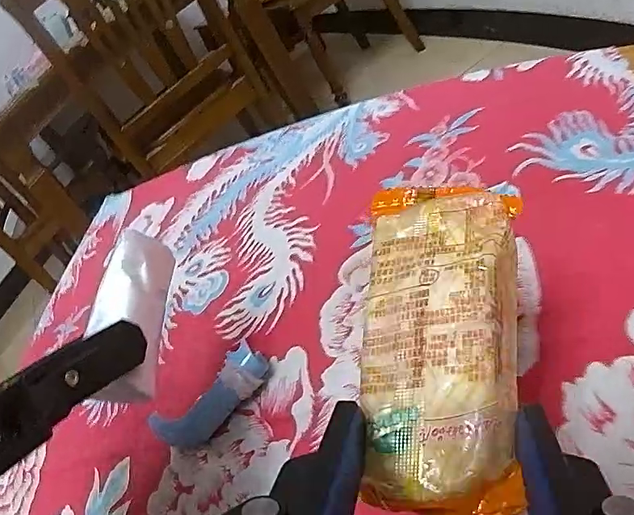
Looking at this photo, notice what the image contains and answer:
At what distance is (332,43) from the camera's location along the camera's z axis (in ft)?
7.202

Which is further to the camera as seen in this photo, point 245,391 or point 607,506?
point 245,391

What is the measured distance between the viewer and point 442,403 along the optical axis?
0.109 meters

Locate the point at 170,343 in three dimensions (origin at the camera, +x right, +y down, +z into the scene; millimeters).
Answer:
(-96, 53, 307)

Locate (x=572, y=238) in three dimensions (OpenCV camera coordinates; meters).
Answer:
(0.115, -0.010, 0.205)

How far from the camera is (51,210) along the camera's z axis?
3.750 feet

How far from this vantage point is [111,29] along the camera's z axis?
907 mm

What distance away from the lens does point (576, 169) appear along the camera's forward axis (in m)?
0.232

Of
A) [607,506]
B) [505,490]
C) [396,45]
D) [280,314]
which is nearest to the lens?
[607,506]

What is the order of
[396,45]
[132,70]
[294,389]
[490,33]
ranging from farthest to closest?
[396,45], [490,33], [132,70], [294,389]

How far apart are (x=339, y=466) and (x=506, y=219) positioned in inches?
3.21

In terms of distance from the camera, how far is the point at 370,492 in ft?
0.369

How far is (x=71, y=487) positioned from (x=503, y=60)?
61.57 inches

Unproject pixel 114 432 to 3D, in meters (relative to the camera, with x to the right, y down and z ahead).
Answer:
(-0.133, 0.104, 0.282)

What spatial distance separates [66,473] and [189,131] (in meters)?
0.931

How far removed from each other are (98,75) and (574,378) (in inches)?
43.21

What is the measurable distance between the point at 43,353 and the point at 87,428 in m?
0.149

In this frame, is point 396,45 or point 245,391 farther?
point 396,45

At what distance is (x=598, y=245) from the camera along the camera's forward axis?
0.195 meters

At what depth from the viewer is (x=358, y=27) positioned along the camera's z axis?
1.996m

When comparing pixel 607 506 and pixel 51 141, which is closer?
pixel 607 506

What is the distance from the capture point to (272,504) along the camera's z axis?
80 millimetres

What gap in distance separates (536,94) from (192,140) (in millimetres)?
944
